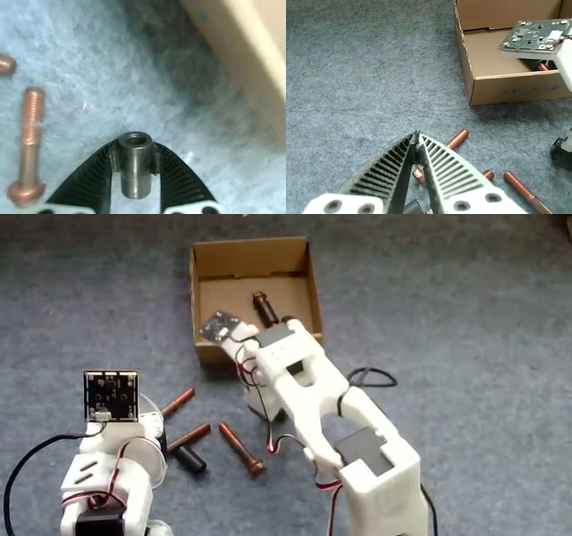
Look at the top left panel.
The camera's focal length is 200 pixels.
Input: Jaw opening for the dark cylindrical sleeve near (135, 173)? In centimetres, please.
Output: 1.6 centimetres
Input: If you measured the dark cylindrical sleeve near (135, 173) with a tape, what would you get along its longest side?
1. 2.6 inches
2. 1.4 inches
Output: 2. 1.4 inches
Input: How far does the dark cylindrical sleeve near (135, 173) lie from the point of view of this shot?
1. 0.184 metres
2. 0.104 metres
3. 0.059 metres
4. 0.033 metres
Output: 2. 0.104 metres
